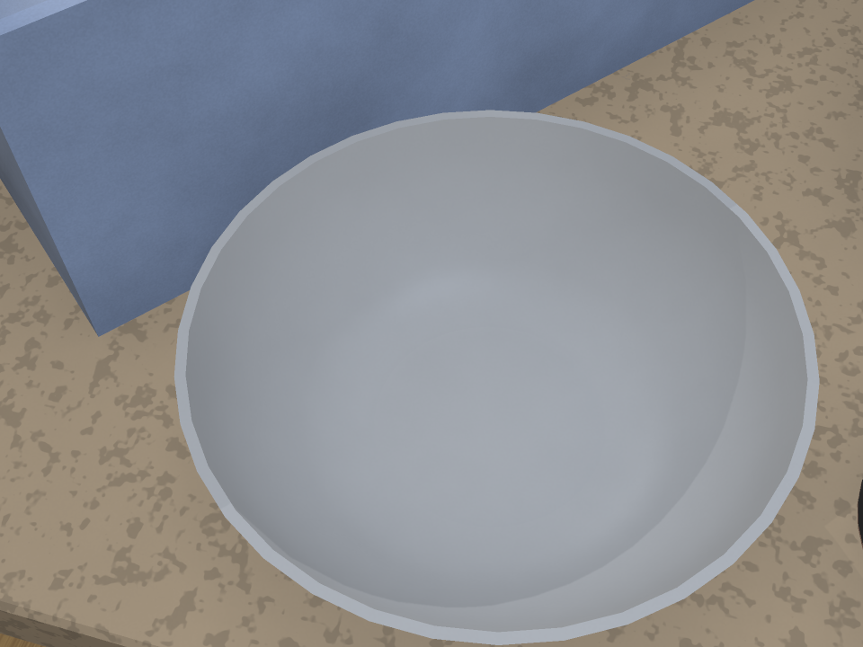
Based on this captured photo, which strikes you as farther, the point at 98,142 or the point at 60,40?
the point at 98,142

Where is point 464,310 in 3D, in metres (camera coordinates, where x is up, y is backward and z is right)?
(0.004, -0.355, 0.011)

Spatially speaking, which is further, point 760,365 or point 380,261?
point 380,261

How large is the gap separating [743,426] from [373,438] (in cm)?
10.8

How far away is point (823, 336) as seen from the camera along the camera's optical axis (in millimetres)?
353

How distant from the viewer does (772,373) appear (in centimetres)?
30.0

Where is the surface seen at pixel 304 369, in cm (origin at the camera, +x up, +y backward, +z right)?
(-1.4, -33.3, -3.9)

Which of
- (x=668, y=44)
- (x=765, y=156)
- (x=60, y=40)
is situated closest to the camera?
(x=60, y=40)

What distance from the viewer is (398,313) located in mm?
353

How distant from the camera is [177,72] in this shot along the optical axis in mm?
302

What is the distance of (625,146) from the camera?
1.100ft

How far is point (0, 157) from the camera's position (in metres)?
0.341

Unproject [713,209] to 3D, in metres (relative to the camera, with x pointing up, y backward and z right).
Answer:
(0.034, -0.323, 0.083)

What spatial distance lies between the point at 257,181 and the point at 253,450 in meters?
0.095

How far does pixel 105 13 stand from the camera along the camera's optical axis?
27.6cm

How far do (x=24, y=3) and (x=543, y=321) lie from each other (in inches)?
10.43

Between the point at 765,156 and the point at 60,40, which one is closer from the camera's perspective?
the point at 60,40

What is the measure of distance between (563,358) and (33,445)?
166mm

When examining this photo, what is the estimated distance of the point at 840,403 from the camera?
33.8 centimetres

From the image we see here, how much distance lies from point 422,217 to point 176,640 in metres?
0.149

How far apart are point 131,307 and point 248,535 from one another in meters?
0.124

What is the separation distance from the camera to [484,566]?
0.302 metres

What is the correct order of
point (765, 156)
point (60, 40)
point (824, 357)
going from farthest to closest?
point (765, 156)
point (824, 357)
point (60, 40)
